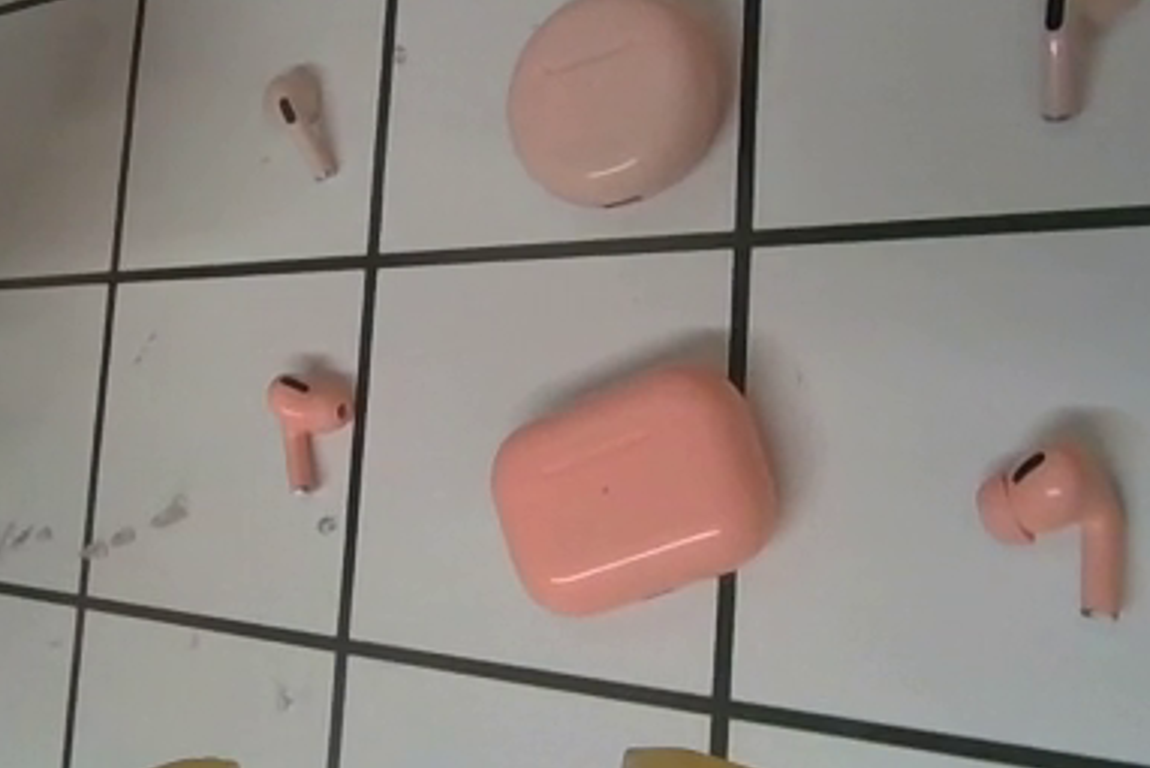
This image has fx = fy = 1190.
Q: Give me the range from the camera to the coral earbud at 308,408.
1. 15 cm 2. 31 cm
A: 2
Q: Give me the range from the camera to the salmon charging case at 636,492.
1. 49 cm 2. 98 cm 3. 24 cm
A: 3
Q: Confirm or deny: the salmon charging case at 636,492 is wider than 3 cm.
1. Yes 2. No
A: 1
